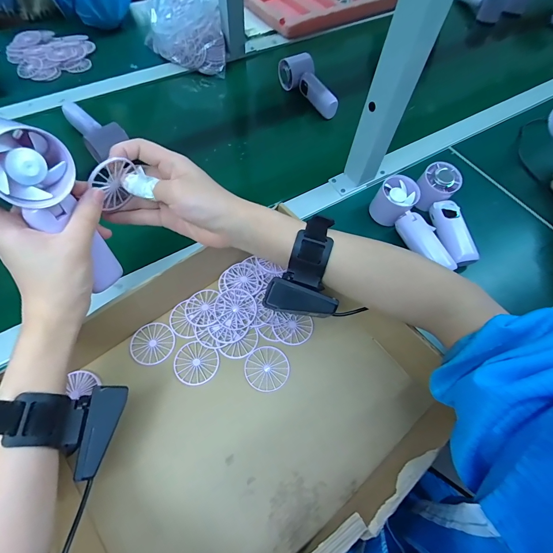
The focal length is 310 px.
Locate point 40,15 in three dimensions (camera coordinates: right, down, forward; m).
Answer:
(-0.548, -0.606, 0.715)

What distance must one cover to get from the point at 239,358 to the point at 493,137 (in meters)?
0.615

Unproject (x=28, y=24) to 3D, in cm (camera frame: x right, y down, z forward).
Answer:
(-57.9, -58.6, 71.8)

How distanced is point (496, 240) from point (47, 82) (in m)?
0.870

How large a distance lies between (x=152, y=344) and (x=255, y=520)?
211 mm

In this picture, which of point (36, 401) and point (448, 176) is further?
point (448, 176)

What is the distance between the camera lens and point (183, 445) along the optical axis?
12.69 inches

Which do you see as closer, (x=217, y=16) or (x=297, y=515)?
(x=297, y=515)

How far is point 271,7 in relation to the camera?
725mm

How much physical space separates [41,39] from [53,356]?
78.9 cm

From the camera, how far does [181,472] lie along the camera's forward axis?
1.024ft

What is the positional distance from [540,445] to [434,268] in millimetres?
151

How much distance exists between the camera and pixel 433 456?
10.12 inches

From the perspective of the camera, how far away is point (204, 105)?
0.752 m

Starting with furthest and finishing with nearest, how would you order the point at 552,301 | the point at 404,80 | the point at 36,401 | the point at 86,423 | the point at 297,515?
the point at 552,301 → the point at 404,80 → the point at 297,515 → the point at 86,423 → the point at 36,401

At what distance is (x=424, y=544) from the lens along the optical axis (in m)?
0.254

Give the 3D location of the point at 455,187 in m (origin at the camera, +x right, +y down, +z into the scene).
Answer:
(0.261, -0.129, 0.448)

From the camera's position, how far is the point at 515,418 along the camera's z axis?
0.692 ft

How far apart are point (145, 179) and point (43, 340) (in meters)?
0.155

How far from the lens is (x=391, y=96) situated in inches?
14.45

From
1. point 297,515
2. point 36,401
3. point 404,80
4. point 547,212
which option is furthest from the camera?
point 547,212

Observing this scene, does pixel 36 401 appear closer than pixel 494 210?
Yes

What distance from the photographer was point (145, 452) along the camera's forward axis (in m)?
0.320
